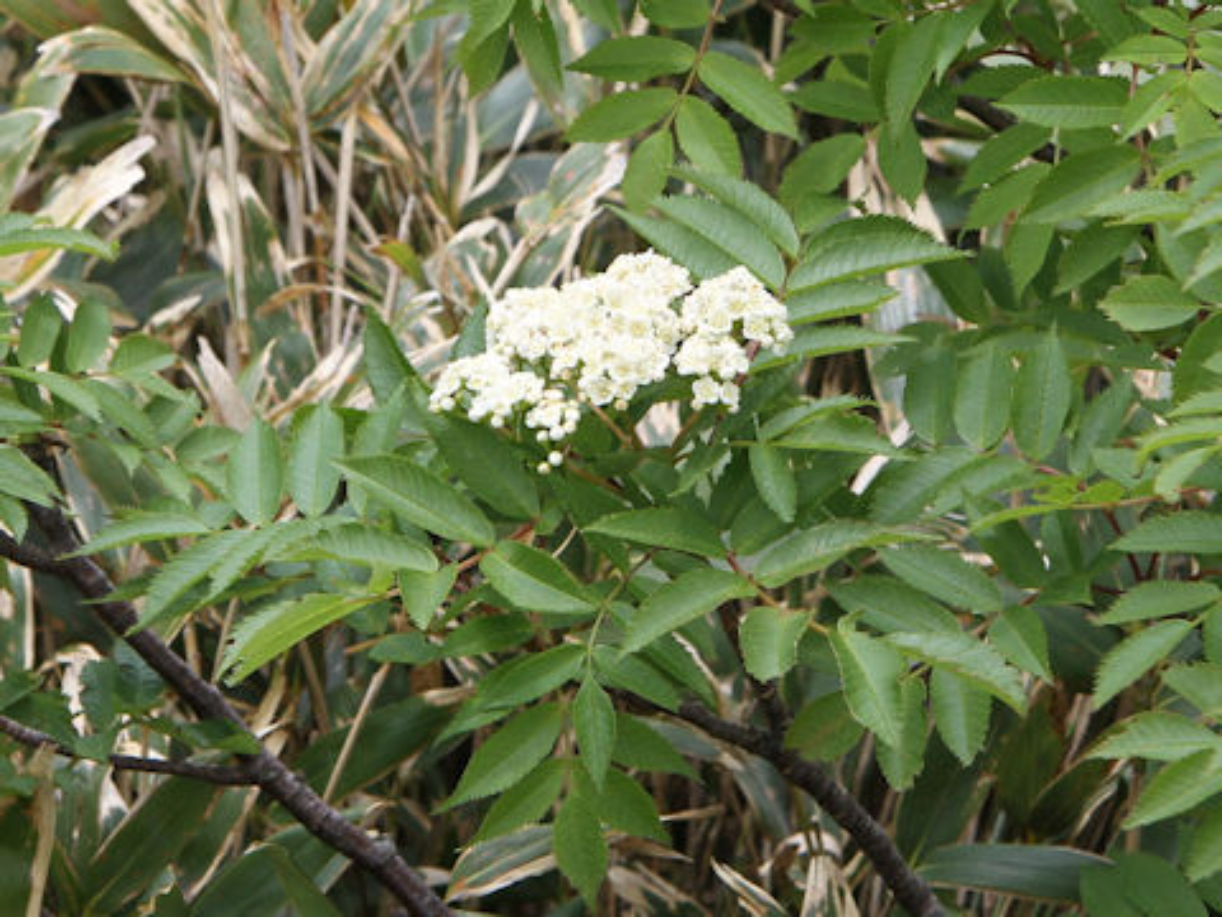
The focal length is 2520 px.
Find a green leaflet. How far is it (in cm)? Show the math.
Pixel: (866, 250)
Opposite edges: (798, 266), (961, 253)
Apparent span = sqrt((961 - 798)^2 + (266 - 253)^2) = 164 px
Actual span ≈ 4.6 cm
Distance from the camera = focal length * actual span / apparent span = 2520 * 4.6 / 164 = 70.7 cm
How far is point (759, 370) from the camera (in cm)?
70.4
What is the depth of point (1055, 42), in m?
0.846
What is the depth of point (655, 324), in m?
0.688
